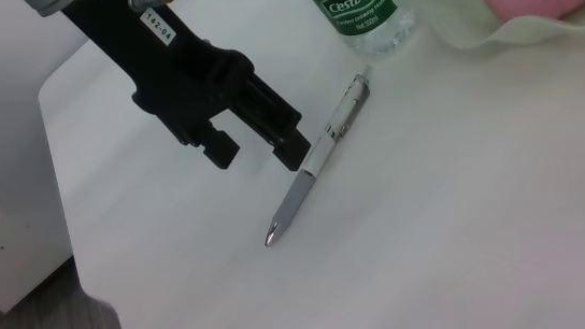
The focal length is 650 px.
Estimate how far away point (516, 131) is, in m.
0.38
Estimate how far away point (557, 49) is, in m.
0.40
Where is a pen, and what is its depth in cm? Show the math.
Position in the image: (318, 159)
Opposite edges: (264, 244), (367, 77)
Span in the image = √((367 − 264)² + (244 − 77)²) = 196 px
Actual span ≈ 13.8 cm
Depth = focal length × actual span / span in the image = 650 × 13.8 / 196 = 45.8 cm
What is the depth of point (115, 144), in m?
0.63
